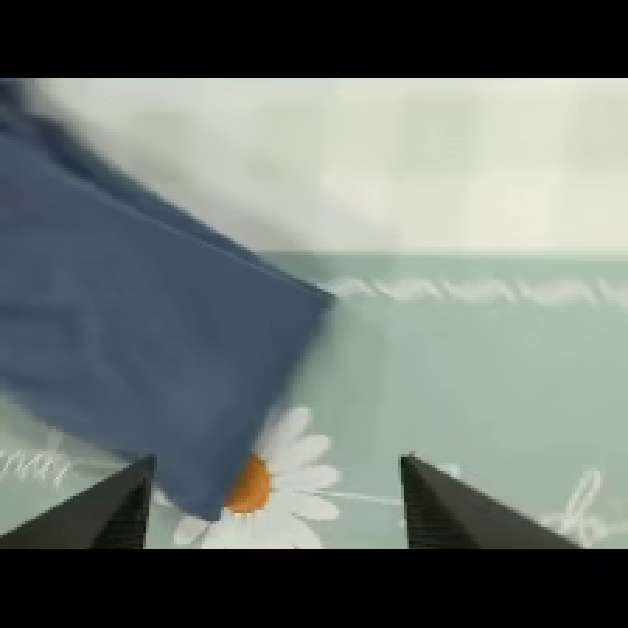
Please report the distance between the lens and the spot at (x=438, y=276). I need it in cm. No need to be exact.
33 cm
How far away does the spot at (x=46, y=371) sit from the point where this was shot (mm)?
407 mm
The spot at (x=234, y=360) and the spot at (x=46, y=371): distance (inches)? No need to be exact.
5 in
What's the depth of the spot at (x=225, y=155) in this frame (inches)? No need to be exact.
14 in
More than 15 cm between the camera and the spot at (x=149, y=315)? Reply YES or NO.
YES
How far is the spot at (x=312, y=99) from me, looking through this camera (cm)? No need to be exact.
34 cm
